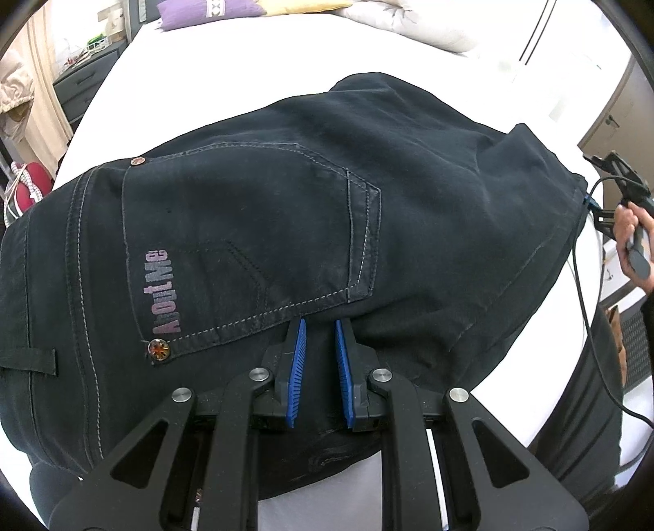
The camera is separated from the spot at <385, 67> by 36.1 centimetres.
In the comparison between the spot at <523, 362> and the spot at <269, 55>, the closer to the camera is the spot at <523, 362>.
Seen from the camera, the spot at <361, 476> lies at a depth of 9.7 centimetres.
Of the spot at <196, 71> and the spot at <528, 339>, the lower depth value goes to the spot at <528, 339>.
The segment joining the spot at <196, 71> and the spot at <528, 339> has a length of 52.6 centimetres.
The depth of the spot at <238, 396> is 6.7 centimetres.
